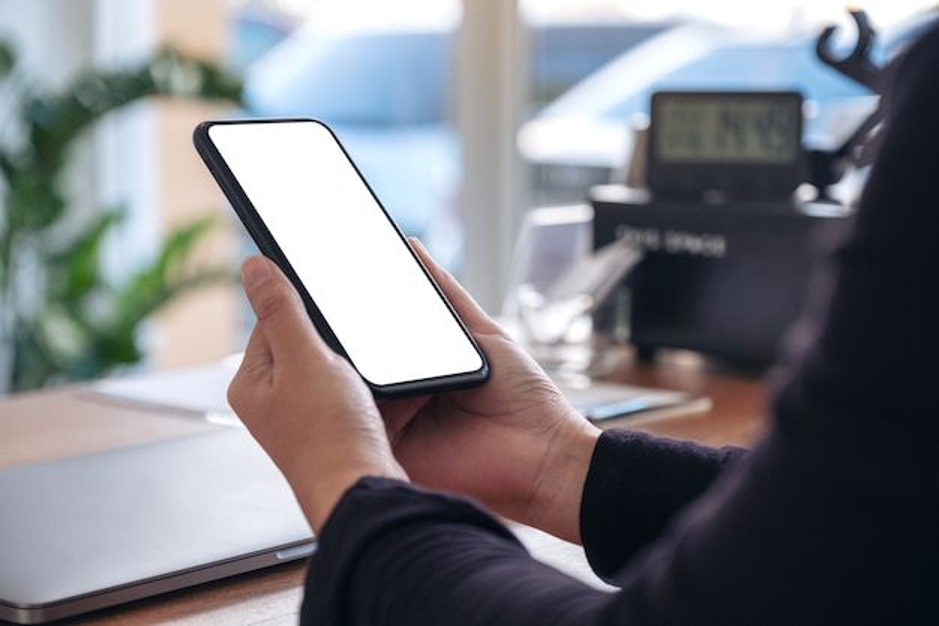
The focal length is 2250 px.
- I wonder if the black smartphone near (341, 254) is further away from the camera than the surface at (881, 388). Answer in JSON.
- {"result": true}
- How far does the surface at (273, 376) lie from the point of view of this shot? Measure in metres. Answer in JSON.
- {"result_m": 0.846}
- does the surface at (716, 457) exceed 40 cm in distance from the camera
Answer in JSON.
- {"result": true}
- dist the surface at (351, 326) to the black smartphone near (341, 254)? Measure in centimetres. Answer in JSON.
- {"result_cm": 4.2}
